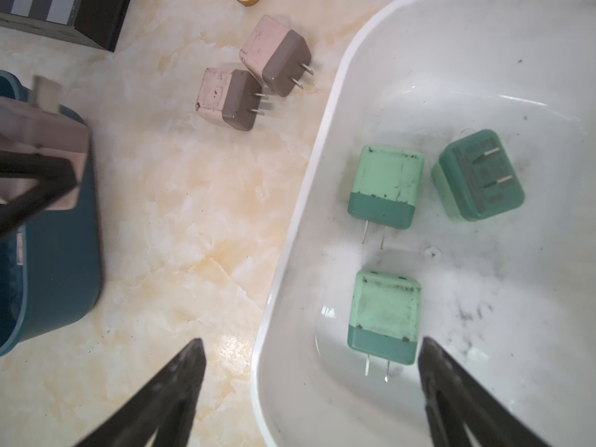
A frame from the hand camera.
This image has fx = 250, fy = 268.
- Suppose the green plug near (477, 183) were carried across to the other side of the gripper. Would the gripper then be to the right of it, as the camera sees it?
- Yes
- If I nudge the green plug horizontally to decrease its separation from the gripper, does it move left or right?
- Left
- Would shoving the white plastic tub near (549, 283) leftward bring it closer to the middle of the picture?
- Yes
